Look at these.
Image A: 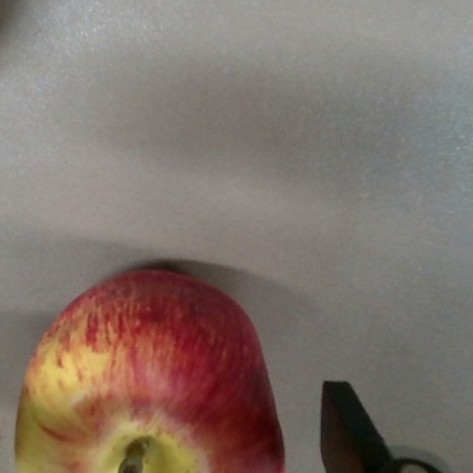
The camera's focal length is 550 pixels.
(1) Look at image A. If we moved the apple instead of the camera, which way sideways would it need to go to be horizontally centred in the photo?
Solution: right
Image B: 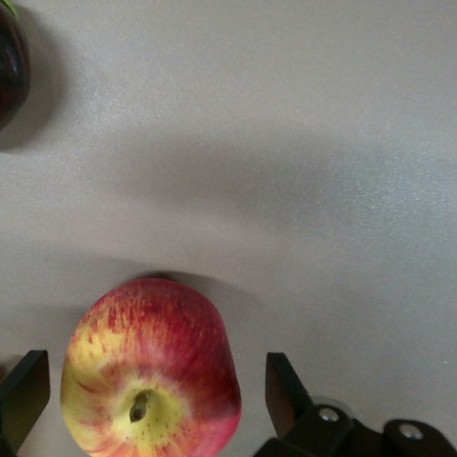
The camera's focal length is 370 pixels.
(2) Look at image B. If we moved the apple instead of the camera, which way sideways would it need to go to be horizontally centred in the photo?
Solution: right
